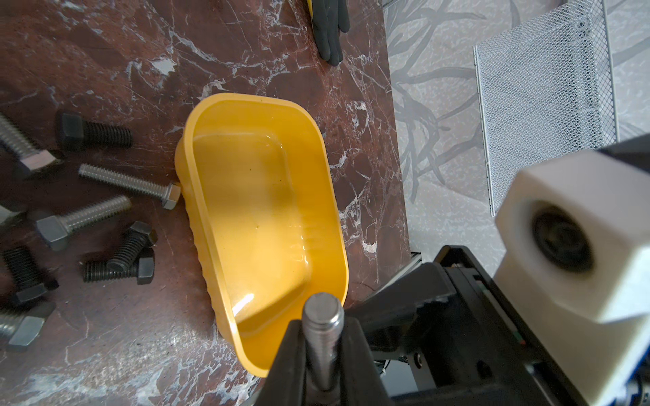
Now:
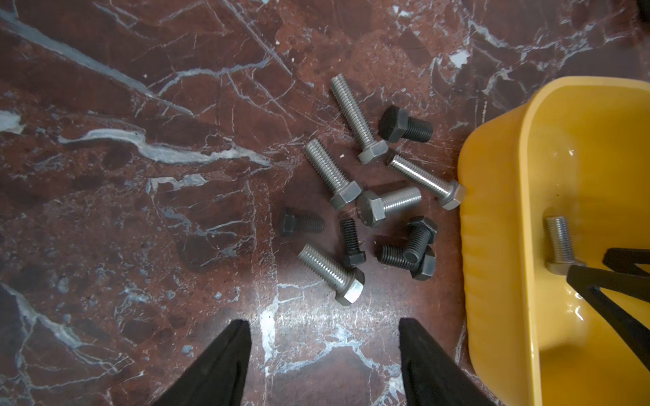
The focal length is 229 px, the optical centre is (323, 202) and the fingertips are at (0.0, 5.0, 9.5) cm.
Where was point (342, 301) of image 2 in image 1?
[13, 350]
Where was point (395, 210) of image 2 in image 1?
[89, 224]
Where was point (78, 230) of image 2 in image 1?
out of view
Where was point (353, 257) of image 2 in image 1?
[23, 293]
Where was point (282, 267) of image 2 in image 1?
out of view
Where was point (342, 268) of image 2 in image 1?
[9, 309]
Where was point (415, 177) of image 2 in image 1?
[118, 185]
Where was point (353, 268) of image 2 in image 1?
[33, 303]
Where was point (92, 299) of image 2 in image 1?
out of view
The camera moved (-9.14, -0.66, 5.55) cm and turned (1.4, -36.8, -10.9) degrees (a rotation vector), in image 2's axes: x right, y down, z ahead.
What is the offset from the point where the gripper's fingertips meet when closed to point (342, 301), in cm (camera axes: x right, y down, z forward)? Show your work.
Same point in image 1: (13, 350)
Lens distortion: small
With the camera's turn undone = (13, 350) rotated by (-1.4, 36.8, 10.9) degrees = (241, 270)
Disparity in x = 241 − 342 = -101 px
Pixels from centre = 241 − 323 = -82 px
Depth = (focal length × move right − pixels from centre × move ahead) / disparity = (229 × (-9.14) − (-82) × 5.55) / (-101) = (-2093.06 − (-455.1)) / (-101) = -1637.96 / (-101) = 16.2 cm
Right of the camera ≈ 1.3 cm
Down from the camera ≈ 6.6 cm
From the fingertips = (right, down, depth) − fingertips = (1.3, 6.6, 16.2) − (0.0, 5.0, 9.5) = (1.3, 1.6, 6.7) cm
Would closing now pinch that exact spot? no
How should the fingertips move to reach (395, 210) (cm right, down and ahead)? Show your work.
Same point in image 1: (89, 224)
Lens distortion: small
With the camera's turn undone = (89, 224) rotated by (-1.4, 36.8, 10.9) degrees = (286, 203)
Disparity in x = 286 − 395 = -109 px
Pixels from centre = 286 − 323 = -37 px
Depth = (focal length × move right − pixels from centre × move ahead) / disparity = (229 × (-9.14) − (-37) × 5.55) / (-109) = (-2093.06 − (-205.35)) / (-109) = -1887.71 / (-109) = 17.3 cm
Right of the camera = (x − centre x) × depth / focal length = (395 − 323) × 17.3 / 229 = 5.4 cm
Down from the camera = (y − centre y) × depth / focal length = (210 − 202) × 17.3 / 229 = 0.6 cm
From the fingertips = (right, down, depth) − fingertips = (5.4, 0.6, 17.3) − (0.0, 5.0, 9.5) = (5.4, -4.4, 7.8) cm
Would closing now pinch that exact spot? no
